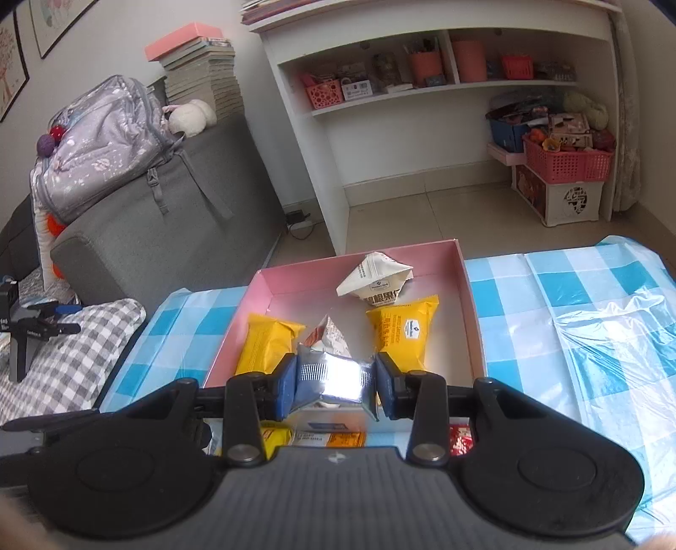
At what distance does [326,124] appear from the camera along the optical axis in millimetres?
1068

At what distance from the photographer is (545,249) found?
783 mm

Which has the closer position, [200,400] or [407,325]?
[200,400]

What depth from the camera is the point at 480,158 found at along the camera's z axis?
1.099m

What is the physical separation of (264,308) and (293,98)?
606mm

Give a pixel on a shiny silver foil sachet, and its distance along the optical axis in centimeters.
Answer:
(331, 378), 12.3 centimeters

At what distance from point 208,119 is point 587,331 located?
0.951 metres

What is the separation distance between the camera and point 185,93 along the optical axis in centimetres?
75.2

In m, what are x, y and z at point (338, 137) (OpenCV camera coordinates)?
(0.010, -0.573, 1.102)

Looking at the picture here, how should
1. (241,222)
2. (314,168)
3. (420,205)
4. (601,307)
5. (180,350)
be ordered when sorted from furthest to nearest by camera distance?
(420,205), (241,222), (314,168), (180,350), (601,307)

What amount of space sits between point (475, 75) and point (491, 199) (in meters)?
0.469

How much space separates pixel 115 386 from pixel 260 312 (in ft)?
0.837

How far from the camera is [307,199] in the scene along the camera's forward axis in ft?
4.042

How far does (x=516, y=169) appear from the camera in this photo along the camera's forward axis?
99.2 cm

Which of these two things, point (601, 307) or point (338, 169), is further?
point (338, 169)

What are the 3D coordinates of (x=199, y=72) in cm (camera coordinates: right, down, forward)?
(-40.8, -64.5, 71.7)

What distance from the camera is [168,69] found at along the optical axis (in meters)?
0.701

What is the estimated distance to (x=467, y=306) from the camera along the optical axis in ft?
0.907
